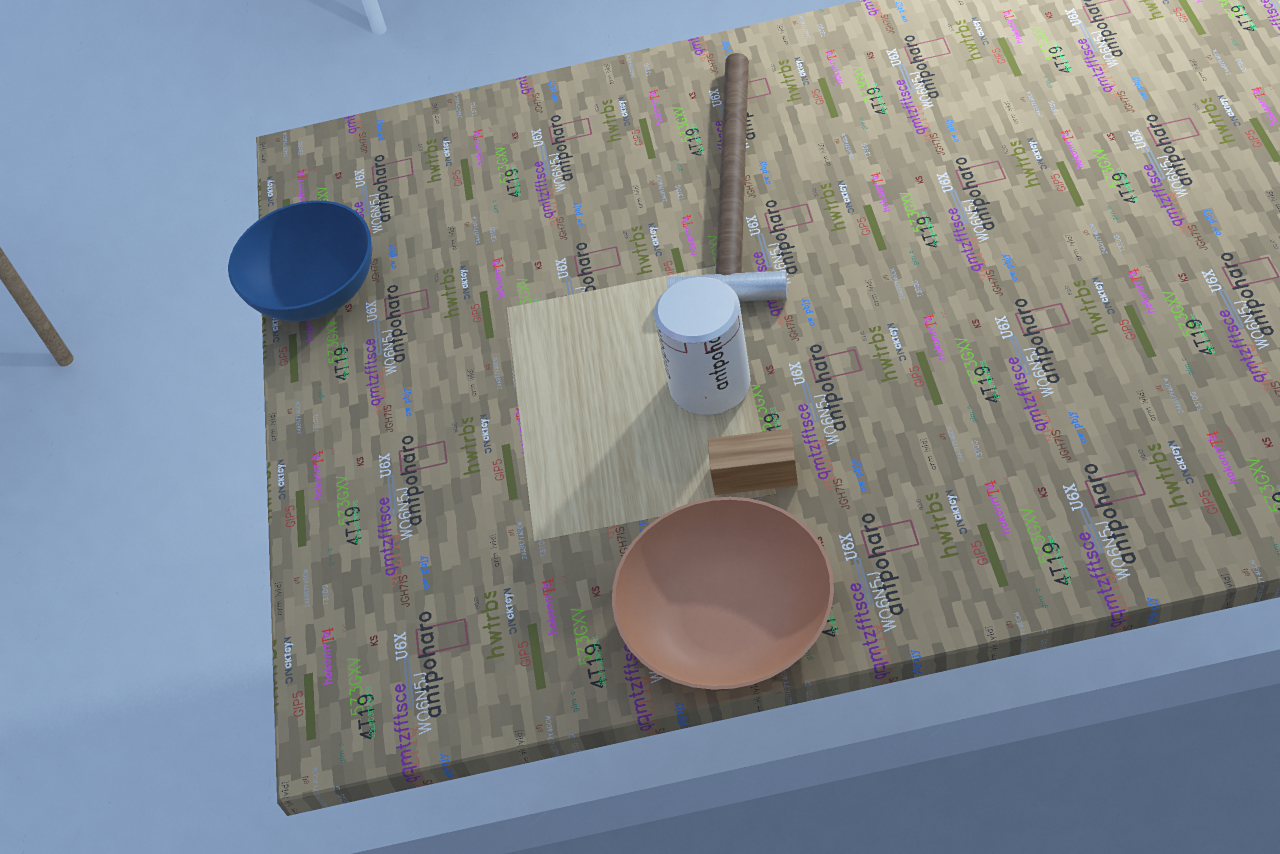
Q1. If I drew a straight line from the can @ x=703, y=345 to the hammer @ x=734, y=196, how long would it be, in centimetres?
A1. 26

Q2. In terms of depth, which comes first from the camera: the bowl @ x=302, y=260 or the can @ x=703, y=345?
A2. can

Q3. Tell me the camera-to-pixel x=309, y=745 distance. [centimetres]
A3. 132

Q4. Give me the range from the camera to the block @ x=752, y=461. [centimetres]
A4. 138

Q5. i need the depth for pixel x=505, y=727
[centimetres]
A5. 131

